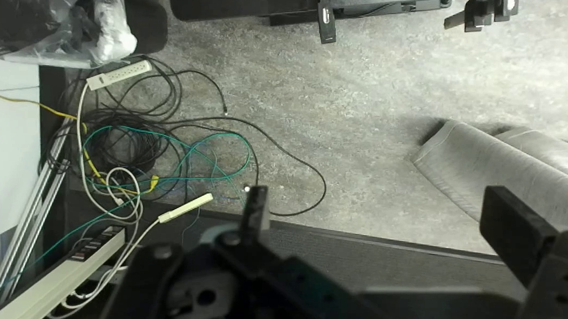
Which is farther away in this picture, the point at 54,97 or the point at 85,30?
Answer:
the point at 54,97
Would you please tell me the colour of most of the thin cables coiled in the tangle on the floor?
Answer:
Most of them are black.
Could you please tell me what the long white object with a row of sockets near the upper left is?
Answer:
It is a power strip.
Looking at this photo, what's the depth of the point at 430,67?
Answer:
5.1 feet
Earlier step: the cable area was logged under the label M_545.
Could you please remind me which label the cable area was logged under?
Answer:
The cable area was logged under the label M_545.
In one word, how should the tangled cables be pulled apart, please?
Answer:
Gently
